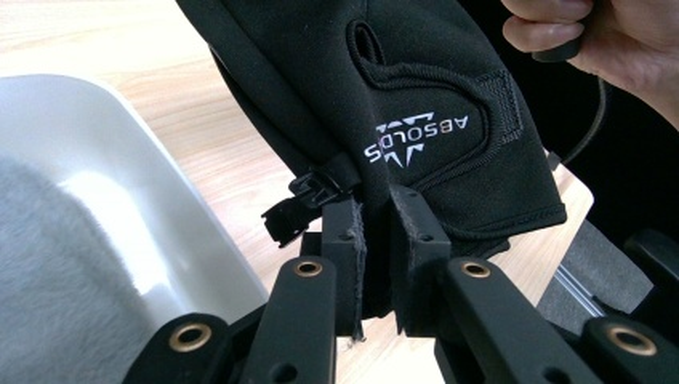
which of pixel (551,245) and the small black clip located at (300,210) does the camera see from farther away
Pixel (551,245)

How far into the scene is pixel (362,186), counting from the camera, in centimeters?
10.1 centimeters

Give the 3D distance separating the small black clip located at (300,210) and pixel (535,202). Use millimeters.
91 millimeters

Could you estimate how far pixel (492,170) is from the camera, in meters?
0.125 meters

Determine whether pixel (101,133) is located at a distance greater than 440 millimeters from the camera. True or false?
False

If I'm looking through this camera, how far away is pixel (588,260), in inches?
53.6 inches

